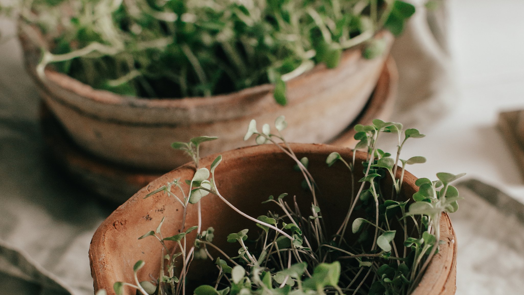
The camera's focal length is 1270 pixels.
Judging by eye, the terracotta pot near (202, 116) is 25.4 in from the camera.
Between the spot at pixel (500, 12) and the spot at pixel (149, 88), the more distant from the lens is the spot at pixel (500, 12).
The camera is separated from the spot at pixel (9, 124) by 30.6 in.
The spot at pixel (24, 179) has a depth from the camera of 28.7 in.
The estimated distance from the spot at pixel (9, 124) to the terracotta pot near (202, 116) is 7.3 in.
